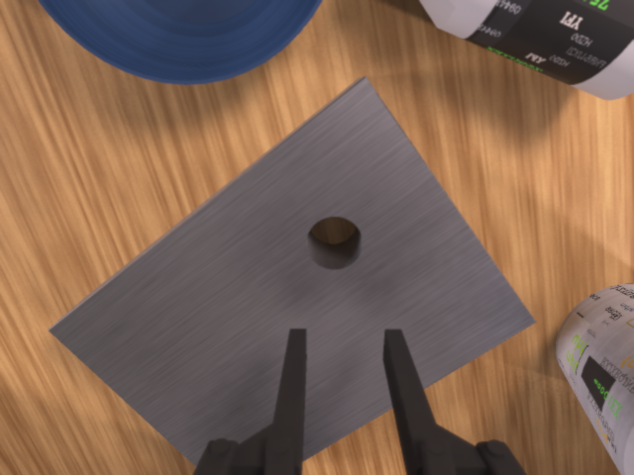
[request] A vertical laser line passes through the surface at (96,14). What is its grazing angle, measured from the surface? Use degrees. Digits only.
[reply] 44
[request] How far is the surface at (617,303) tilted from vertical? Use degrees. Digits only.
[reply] 8
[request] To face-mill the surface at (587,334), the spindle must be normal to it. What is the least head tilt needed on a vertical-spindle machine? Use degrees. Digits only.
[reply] 82
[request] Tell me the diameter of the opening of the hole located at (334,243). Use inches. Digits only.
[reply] 1
